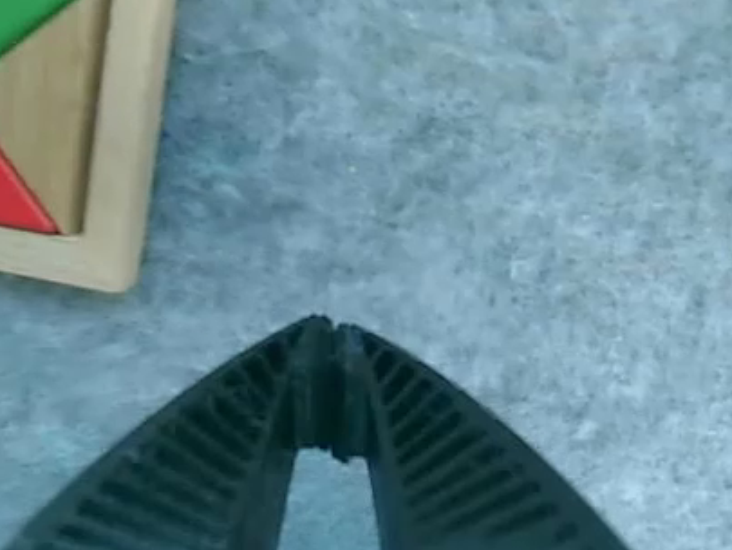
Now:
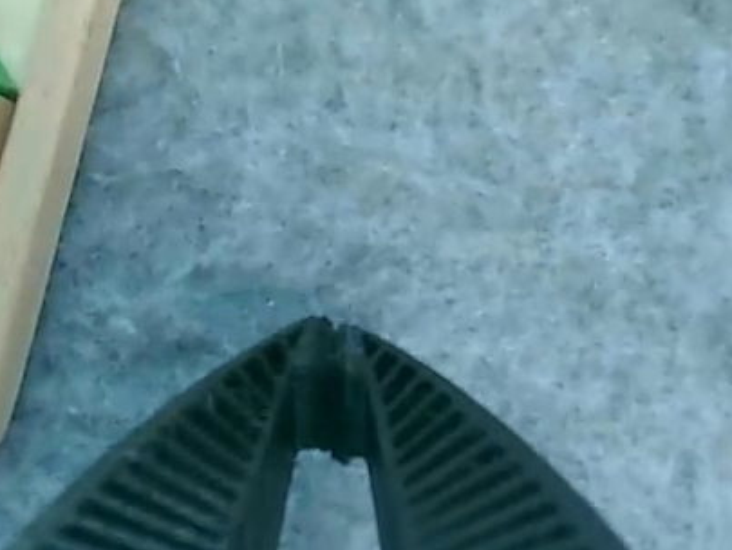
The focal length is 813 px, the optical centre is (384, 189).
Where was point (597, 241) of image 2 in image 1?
[638, 111]
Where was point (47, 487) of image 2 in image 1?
[176, 317]
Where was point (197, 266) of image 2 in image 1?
[286, 137]
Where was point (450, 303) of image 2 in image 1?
[507, 166]
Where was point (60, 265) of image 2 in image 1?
[164, 135]
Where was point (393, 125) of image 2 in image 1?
[457, 7]
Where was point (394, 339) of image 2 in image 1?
[458, 197]
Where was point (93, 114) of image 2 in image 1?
out of view
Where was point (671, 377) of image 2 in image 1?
[692, 226]
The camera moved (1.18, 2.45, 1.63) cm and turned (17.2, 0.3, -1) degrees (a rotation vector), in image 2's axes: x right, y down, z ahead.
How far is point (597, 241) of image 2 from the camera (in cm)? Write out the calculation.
In image 1: (638, 111)
Lens distortion: small
Without the rotation = (638, 111) rotated by (-17.2, -0.3, 1) degrees = (637, 362)
Disparity in y = 362 - 241 = 121 px
Pixels from centre = 362 - 189 = 173 px
Depth = (focal length * move down - pixels from centre * move ahead) / disparity = (813 * 2.45 - 173 * 1.63) / 121 = (1991.85 - 281.99) / 121 = 1709.86 / 121 = 14.1 cm
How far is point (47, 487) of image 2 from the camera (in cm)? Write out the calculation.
In image 1: (176, 317)
Lens distortion: small
Without the rotation = (176, 317) rotated by (-17.2, -0.3, 1) degrees = (146, 584)
Disparity in x = 146 - 47 = 99 px
Pixels from centre = 146 - 384 = -238 px
Depth = (focal length * move right - pixels from centre * move ahead) / disparity = (813 * 1.18 - (-238) * 1.63) / 99 = (959.34 - (-387.94)) / 99 = 1347.28 / 99 = 13.6 cm
